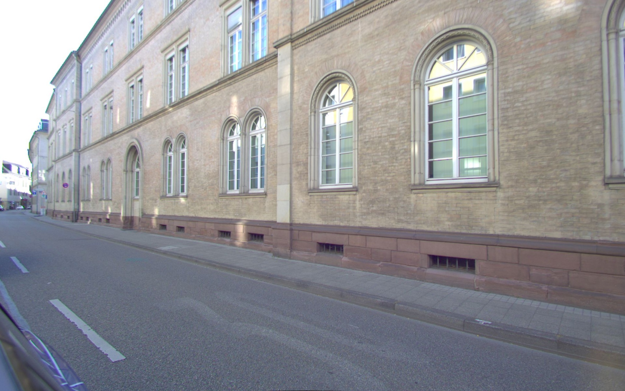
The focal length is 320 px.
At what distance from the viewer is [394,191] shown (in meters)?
6.75

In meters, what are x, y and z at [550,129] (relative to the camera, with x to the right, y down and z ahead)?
(3.71, -0.96, 4.95)

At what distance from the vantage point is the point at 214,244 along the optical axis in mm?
11849

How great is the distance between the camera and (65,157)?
29.9 metres

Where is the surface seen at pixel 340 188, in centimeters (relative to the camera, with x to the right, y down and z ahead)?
(80, -15, 779)

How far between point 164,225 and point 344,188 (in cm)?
1077

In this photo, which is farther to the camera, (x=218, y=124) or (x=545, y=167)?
(x=218, y=124)

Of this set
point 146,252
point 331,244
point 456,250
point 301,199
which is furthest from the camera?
point 146,252

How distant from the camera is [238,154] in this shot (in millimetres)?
11926

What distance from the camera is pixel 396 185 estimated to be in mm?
6711

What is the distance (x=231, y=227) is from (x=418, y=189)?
692cm

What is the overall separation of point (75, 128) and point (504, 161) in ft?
106

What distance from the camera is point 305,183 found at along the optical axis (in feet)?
28.0

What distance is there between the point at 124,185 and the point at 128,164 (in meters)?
1.23

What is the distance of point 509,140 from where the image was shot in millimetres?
5308

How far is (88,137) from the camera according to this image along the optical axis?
26.1 metres

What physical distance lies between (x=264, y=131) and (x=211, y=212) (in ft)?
13.5

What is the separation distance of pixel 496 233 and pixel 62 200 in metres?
37.1

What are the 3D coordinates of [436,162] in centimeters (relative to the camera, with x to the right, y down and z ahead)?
(272, -65, 688)

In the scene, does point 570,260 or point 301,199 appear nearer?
point 570,260

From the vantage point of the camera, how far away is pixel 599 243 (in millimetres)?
4516

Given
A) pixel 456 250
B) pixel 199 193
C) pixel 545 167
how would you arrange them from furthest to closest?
1. pixel 199 193
2. pixel 456 250
3. pixel 545 167

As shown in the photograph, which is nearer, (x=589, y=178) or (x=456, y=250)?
(x=589, y=178)
